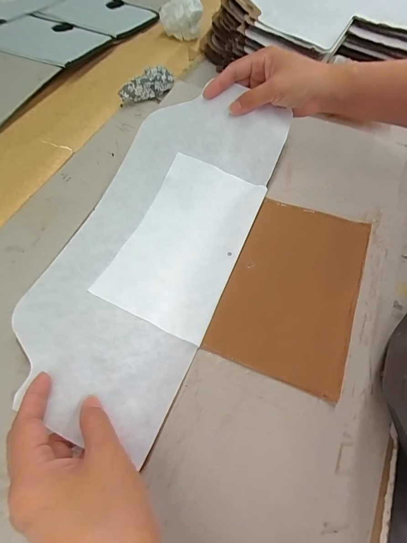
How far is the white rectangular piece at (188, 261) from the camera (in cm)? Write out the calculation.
Endpoints: (211, 165), (143, 320)
Physical span ≈ 18.7 cm
Span in the image = sqrt((211 - 143)^2 + (320 - 165)^2) = 169 px
Focal length ≈ 290 px
Distance from the camera = focal length * physical span / span in the image = 290 * 18.7 / 169 = 32.1 cm
